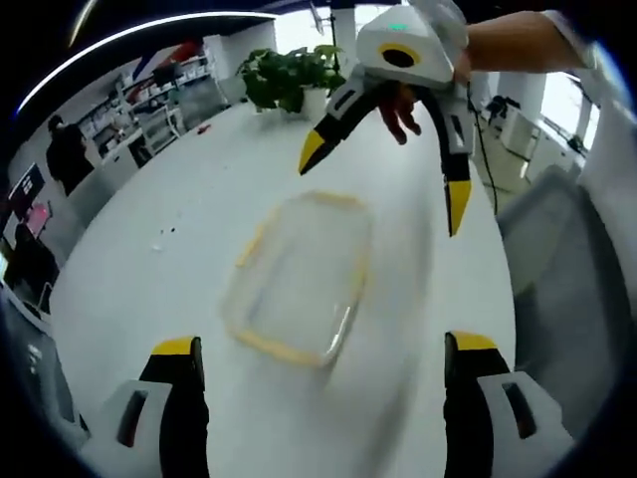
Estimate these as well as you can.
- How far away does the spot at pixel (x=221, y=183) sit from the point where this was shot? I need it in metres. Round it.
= 0.41
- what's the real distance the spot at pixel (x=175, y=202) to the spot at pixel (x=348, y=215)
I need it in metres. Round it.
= 0.39
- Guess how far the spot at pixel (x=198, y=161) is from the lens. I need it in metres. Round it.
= 0.51
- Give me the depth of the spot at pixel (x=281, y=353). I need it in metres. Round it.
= 0.20
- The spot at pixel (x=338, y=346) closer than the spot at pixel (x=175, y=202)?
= yep
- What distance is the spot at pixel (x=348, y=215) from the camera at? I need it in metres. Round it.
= 0.32
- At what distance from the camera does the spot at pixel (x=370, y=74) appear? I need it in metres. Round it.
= 0.14
